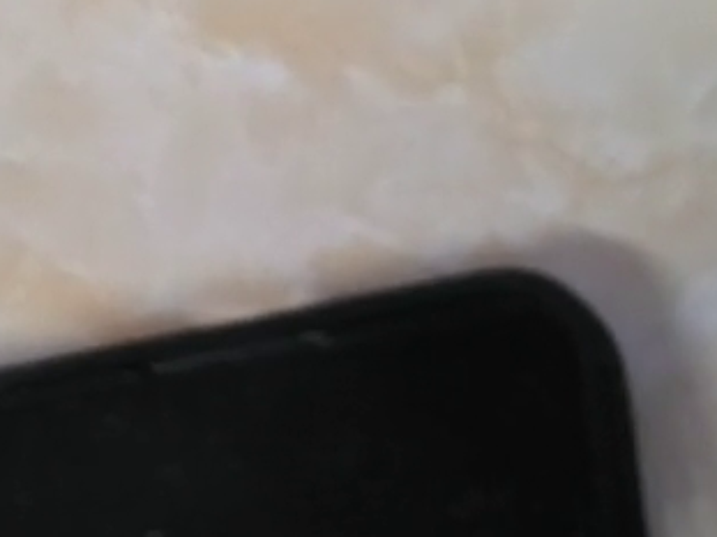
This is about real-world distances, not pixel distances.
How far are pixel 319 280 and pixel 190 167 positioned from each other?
0.030 m

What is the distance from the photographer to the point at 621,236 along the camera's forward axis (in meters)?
0.147

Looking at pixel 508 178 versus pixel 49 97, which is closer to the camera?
pixel 508 178

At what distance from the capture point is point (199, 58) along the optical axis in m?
0.182

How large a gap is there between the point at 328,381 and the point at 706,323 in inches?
1.93

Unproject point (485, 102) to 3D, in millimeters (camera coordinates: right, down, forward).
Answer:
(17, -22, 159)

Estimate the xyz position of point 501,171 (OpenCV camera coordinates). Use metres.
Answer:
(0.019, -0.013, 0.156)

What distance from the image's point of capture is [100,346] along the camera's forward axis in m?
0.177

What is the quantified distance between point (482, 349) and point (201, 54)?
68mm

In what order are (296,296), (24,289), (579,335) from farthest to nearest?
(24,289) → (296,296) → (579,335)

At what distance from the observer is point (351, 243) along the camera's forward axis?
0.535ft

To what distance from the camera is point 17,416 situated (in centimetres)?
17.6

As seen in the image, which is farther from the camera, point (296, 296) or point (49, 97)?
point (49, 97)

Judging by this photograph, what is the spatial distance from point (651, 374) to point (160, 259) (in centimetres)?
7.5

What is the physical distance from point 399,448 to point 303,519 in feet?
0.054

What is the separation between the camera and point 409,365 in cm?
15.1

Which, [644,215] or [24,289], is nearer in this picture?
[644,215]

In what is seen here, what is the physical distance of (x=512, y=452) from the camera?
0.468 feet

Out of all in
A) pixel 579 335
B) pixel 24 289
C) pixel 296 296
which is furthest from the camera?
pixel 24 289

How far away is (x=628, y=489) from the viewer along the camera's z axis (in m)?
0.136

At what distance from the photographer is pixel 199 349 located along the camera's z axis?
0.164 metres

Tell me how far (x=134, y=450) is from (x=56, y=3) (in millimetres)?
82

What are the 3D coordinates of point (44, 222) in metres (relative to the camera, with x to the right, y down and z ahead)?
(-0.051, -0.008, 0.188)
